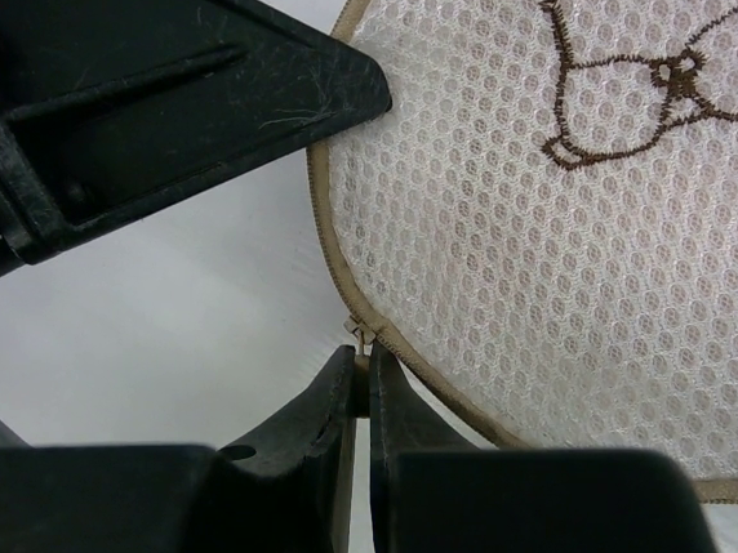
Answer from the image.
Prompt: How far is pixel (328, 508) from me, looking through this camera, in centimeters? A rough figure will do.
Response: 6 cm or so.

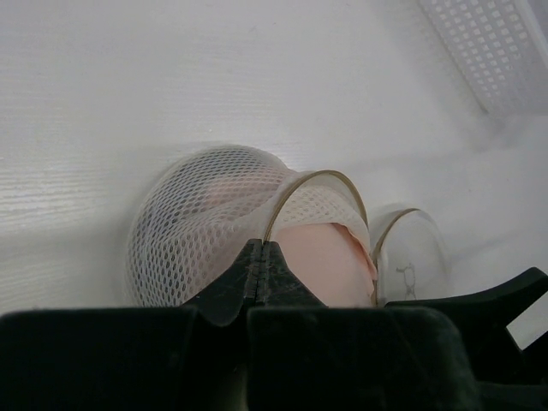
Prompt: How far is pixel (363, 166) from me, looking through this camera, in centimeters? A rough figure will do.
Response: 34 cm or so.

